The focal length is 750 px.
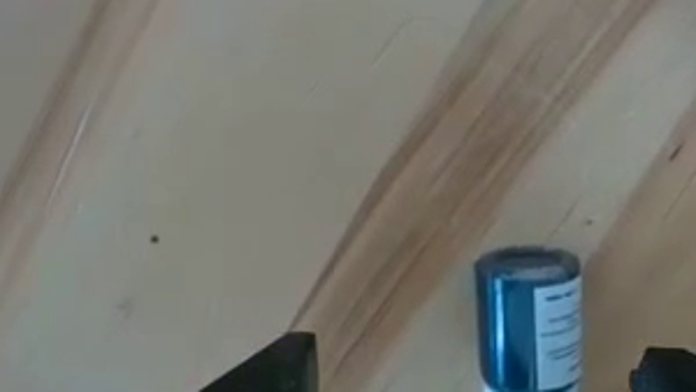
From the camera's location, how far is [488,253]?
0.141 meters

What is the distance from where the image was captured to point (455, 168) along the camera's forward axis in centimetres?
13.9

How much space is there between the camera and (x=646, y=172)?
0.460 ft

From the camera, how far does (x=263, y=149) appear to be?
0.137 meters

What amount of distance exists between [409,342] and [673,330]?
0.054 m

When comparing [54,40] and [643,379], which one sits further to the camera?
[54,40]

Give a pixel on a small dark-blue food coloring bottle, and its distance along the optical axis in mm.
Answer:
[530,353], 128 mm

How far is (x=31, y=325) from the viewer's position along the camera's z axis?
0.463 feet

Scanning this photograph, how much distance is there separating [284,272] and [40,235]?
0.142ft

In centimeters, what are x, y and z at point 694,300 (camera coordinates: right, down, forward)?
(7.0, 2.1, 14.5)

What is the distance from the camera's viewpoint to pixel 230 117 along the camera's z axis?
136 mm

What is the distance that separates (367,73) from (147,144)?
4.1cm

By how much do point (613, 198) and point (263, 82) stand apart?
69 mm

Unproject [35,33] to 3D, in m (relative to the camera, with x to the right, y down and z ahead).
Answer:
(-0.052, -0.027, 0.132)

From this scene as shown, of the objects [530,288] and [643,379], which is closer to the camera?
[643,379]

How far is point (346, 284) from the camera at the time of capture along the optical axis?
5.58 inches

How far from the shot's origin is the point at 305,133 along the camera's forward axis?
0.137 meters
